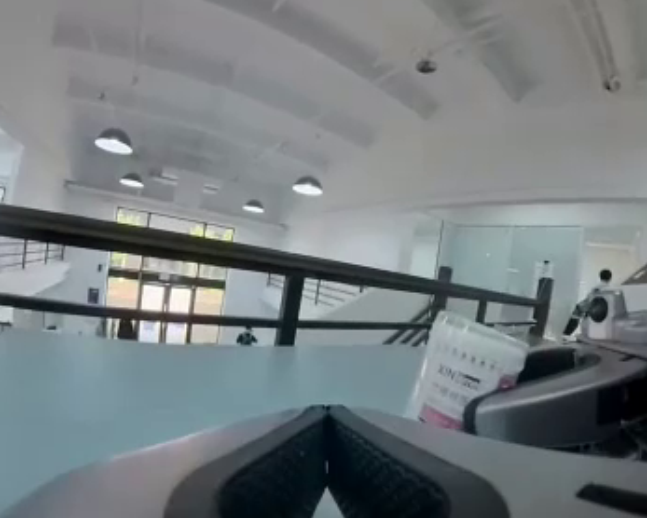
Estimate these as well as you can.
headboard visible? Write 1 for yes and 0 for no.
0

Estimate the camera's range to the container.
0.13 metres.

